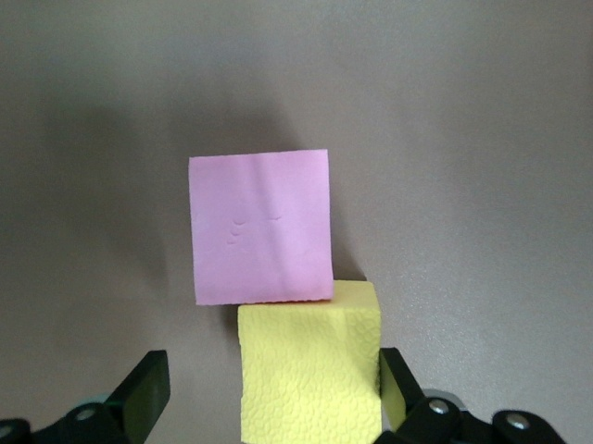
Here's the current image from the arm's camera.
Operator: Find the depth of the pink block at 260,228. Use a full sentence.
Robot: The camera is separated from the pink block at 260,228 by 0.154m.
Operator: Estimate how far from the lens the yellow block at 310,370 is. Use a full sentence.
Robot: The yellow block at 310,370 appears at a camera distance of 0.149m.
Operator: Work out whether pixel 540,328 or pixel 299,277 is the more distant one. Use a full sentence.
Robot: When pixel 540,328 and pixel 299,277 are compared by camera distance, the farther is pixel 540,328.
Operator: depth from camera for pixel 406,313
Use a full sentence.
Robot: The image puts pixel 406,313 at a depth of 0.208m.
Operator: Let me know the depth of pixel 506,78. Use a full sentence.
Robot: The camera sees pixel 506,78 at a depth of 0.204m.
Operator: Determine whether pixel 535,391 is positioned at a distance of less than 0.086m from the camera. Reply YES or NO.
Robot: NO
